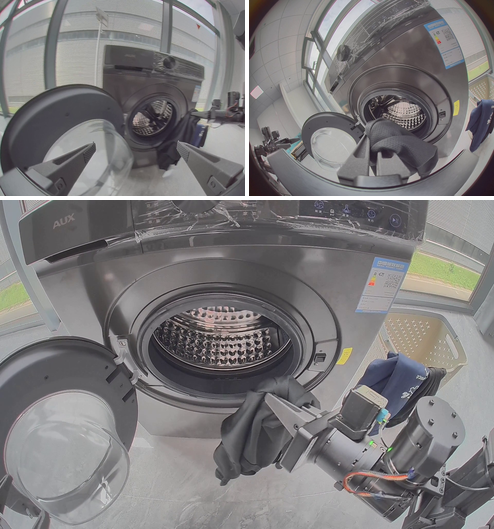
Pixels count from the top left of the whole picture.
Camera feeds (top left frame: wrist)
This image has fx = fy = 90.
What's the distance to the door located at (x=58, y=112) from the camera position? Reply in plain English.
It's roughly 13.0 centimeters from the lens.
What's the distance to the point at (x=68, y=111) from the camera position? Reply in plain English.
It's roughly 14.8 centimeters from the lens.
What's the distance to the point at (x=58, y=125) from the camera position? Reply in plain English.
It's roughly 13.3 centimeters from the lens.
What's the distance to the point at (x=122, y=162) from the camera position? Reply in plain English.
It's roughly 27.2 centimeters from the lens.
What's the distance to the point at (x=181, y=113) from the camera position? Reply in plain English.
It's roughly 46.1 centimeters from the lens.
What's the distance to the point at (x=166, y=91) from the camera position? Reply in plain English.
It's roughly 40.4 centimeters from the lens.
